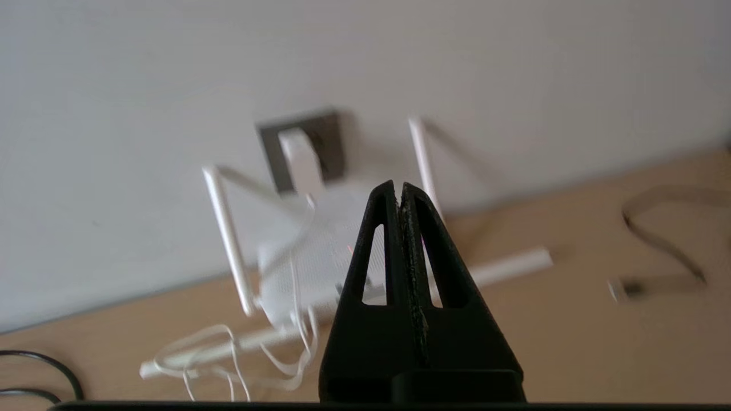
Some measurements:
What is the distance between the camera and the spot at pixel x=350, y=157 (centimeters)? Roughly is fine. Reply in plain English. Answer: 45 centimeters.
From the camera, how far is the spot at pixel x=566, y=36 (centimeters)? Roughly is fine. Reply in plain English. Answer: Around 44 centimeters.
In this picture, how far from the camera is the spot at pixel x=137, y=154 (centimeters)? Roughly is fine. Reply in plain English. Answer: Maybe 39 centimeters.
